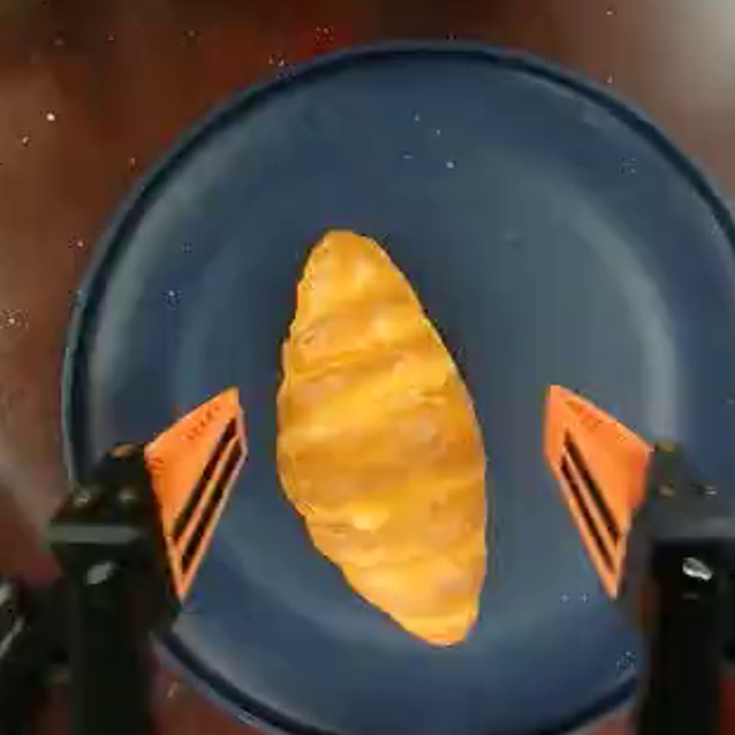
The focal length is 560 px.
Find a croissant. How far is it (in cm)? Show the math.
Location: (379, 433)
Edge pixels: (381, 249), (381, 608)
Apparent size = 608 − 249 = 359 px
Actual size ≈ 11.7 cm
Distance = focal length × actual size ÷ apparent size = 560 × 11.7 ÷ 359 = 18.3 cm
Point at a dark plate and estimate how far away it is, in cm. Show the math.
Location: (568, 254)
Edge pixels: (264, 83), (597, 716)
Apparent size = √((597 − 264)² + (716 − 83)²) = 715 px
Actual size ≈ 25.9 cm
Distance = focal length × actual size ÷ apparent size = 560 × 25.9 ÷ 715 = 20.3 cm
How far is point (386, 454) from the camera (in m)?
0.17
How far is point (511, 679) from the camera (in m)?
0.21
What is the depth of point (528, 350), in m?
0.21
